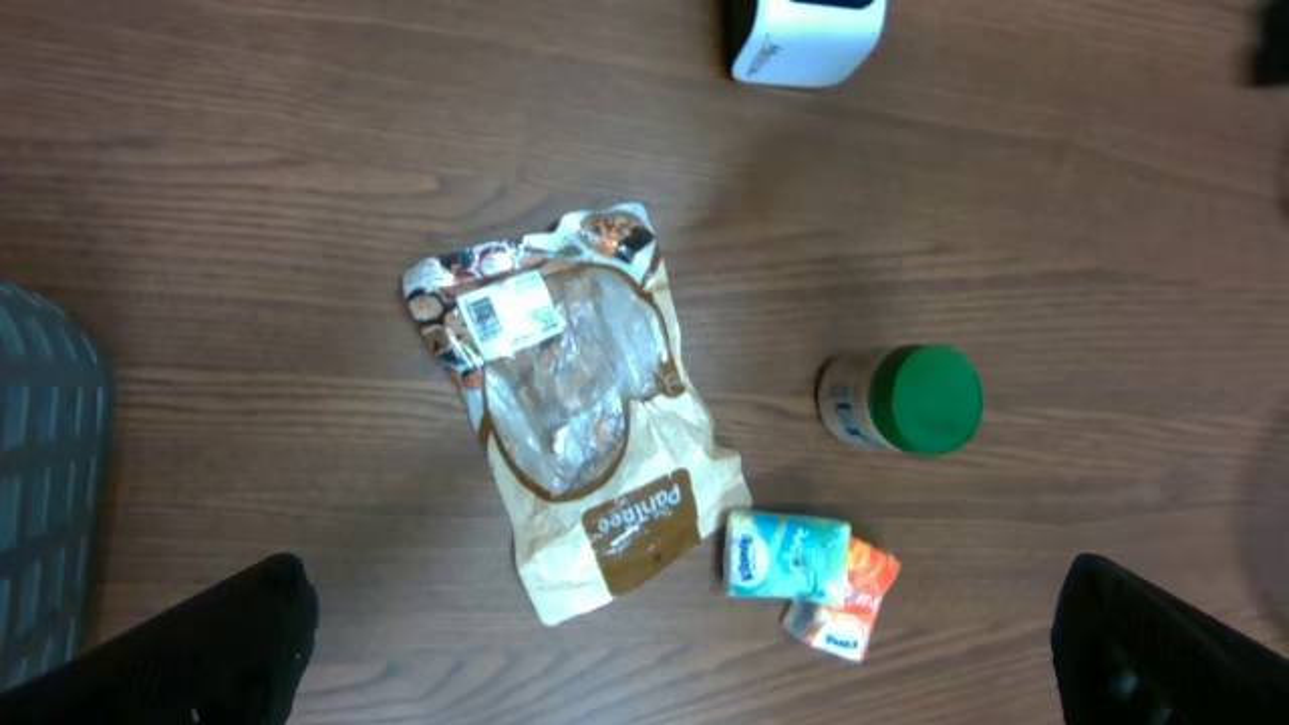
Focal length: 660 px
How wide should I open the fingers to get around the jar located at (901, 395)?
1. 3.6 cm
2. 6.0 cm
2. 6.0 cm
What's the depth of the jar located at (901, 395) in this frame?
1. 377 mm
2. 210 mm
1. 377 mm
